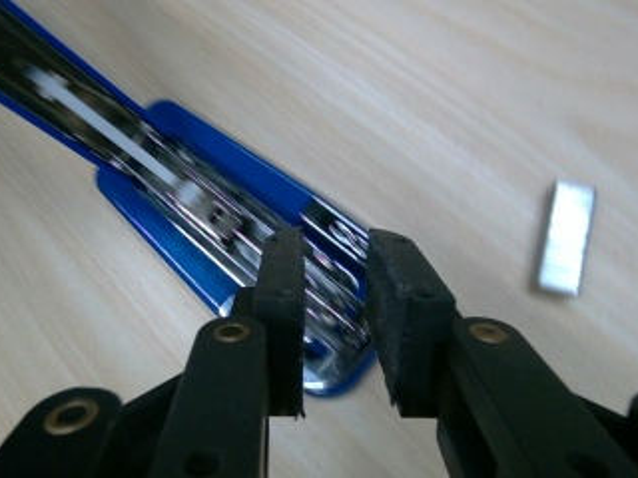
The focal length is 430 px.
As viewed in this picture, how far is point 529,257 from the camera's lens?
151 mm

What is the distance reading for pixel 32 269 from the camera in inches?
7.11

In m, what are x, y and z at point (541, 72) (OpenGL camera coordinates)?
(0.083, 0.062, -0.165)

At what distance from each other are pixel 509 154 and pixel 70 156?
0.184m

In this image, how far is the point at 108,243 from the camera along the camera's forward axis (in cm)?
17.7

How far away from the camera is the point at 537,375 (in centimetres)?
5.7

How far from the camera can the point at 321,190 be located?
168 millimetres

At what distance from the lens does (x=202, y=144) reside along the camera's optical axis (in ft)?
0.558

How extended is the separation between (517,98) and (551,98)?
0.012 m

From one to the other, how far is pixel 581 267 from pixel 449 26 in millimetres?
105

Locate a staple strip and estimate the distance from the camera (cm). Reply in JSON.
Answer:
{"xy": [567, 236], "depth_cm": 14.4}

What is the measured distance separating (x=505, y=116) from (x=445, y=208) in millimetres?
42

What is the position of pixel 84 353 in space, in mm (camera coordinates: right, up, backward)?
(-94, -46, -168)

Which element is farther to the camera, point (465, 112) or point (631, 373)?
point (465, 112)

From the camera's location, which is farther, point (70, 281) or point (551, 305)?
point (70, 281)

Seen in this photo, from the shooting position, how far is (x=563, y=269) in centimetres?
14.2

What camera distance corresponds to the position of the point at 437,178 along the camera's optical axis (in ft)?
0.532
